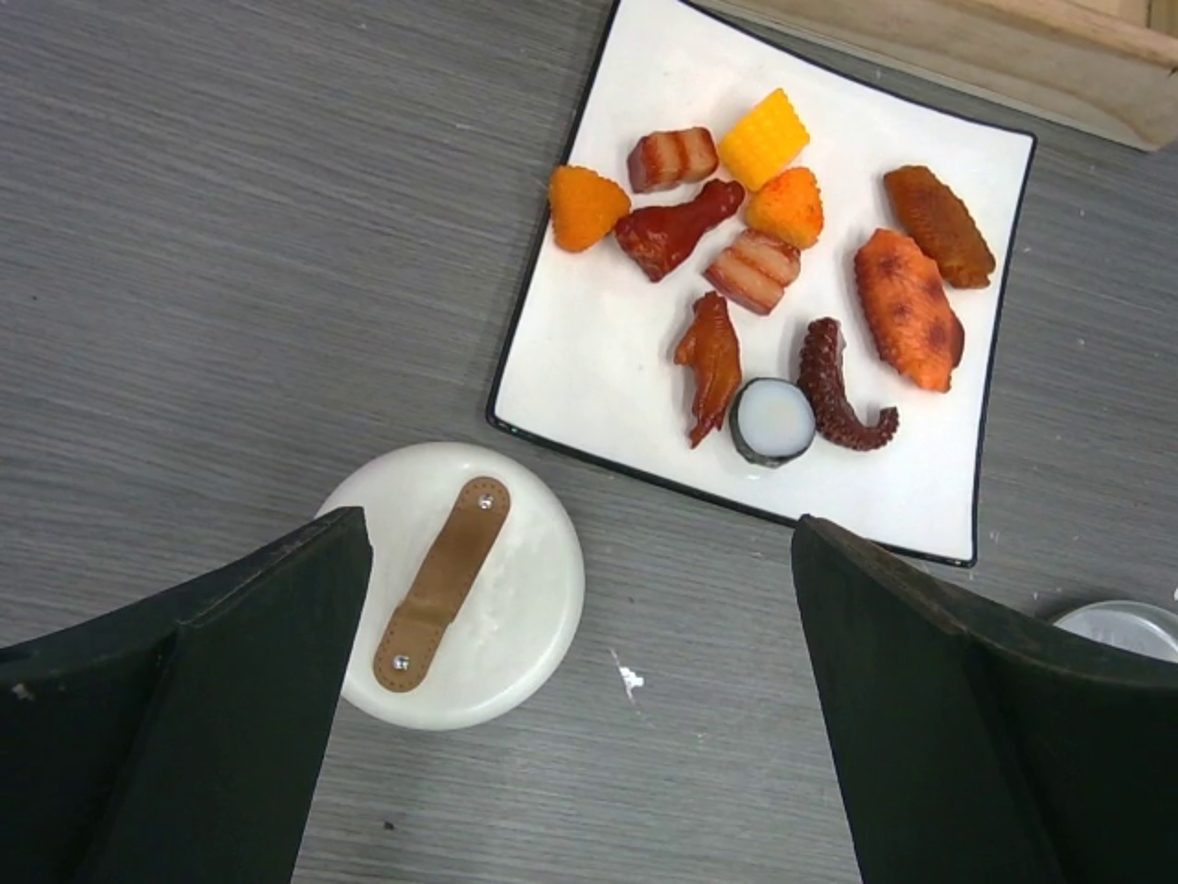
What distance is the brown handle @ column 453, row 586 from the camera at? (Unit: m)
About 0.244 m from the camera.

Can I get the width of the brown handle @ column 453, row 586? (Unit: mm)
That'd be about 17 mm.

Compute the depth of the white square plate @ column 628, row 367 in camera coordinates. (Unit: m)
I'd estimate 0.297 m.

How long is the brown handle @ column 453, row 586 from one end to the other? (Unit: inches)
Around 3.2 in long.

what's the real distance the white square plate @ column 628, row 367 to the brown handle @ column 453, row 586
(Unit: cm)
Just about 11.4 cm.

